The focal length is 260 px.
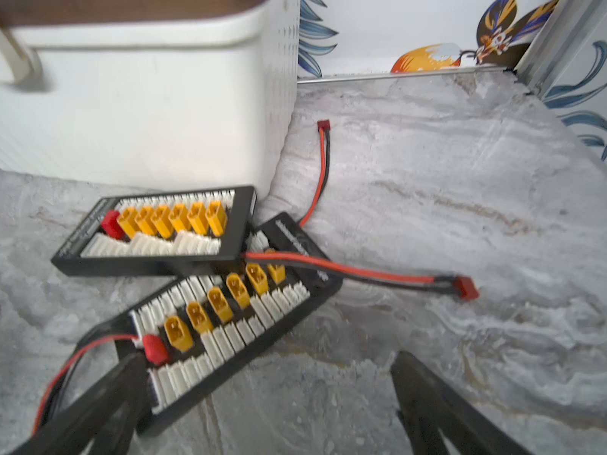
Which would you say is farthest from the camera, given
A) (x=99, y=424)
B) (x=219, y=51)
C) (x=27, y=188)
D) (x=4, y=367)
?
(x=27, y=188)

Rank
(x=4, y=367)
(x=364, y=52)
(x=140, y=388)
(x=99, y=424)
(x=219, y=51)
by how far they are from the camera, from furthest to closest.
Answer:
1. (x=364, y=52)
2. (x=4, y=367)
3. (x=219, y=51)
4. (x=140, y=388)
5. (x=99, y=424)

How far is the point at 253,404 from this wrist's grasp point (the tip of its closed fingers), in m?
0.067

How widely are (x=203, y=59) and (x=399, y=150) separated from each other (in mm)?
206

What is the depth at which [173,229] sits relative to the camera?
175 mm

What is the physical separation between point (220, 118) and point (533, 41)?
17.01 inches

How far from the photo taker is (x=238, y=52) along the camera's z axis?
0.398 ft

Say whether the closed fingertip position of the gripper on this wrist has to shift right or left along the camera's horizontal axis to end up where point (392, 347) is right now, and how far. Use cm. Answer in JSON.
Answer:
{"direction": "right", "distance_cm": 6.4}

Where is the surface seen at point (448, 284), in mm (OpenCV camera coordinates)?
(95, 36, 186)

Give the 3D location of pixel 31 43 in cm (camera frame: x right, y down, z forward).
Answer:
(-15.2, -9.6, 12.2)

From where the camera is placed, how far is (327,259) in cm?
17.9

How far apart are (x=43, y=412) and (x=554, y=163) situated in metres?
0.416

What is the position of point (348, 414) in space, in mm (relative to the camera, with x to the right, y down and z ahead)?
(23, 94, 143)

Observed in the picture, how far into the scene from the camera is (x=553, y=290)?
0.618 ft

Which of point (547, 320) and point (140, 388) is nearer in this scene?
point (140, 388)

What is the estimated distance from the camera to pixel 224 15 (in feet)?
0.357

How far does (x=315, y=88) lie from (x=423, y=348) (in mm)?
299

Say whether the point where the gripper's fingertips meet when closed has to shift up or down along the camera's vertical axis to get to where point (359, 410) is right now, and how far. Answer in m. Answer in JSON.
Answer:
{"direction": "down", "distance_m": 0.043}

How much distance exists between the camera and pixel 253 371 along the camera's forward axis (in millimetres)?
152

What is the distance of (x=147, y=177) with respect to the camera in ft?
0.685

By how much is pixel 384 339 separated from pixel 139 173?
0.735 ft

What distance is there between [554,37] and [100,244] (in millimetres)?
523

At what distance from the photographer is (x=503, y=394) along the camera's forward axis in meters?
0.153

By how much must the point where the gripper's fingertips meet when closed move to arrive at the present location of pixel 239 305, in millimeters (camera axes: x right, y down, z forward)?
(-29, -3, 62)

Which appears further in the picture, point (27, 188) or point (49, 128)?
point (27, 188)

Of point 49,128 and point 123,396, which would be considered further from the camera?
point 49,128

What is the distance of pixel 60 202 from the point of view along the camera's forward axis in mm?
224
